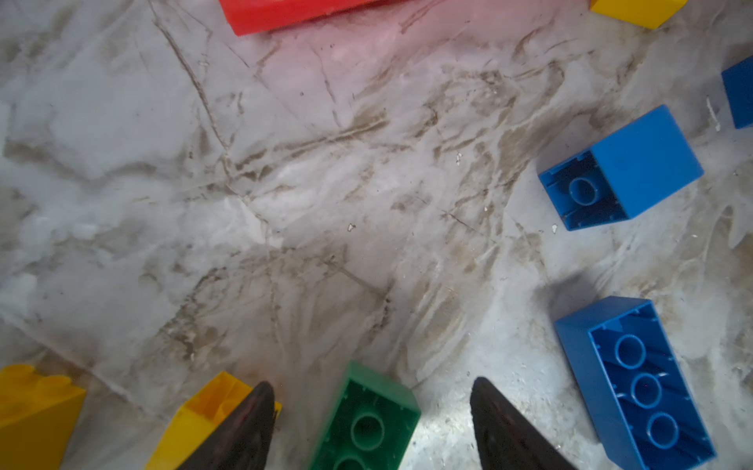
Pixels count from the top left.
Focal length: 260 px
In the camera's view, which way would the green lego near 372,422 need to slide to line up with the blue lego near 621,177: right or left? Right.
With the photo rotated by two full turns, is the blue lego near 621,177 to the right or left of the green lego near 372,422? Right.
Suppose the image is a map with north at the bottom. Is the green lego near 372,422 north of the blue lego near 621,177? Yes.
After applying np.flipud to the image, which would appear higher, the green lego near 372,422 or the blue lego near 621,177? The green lego.
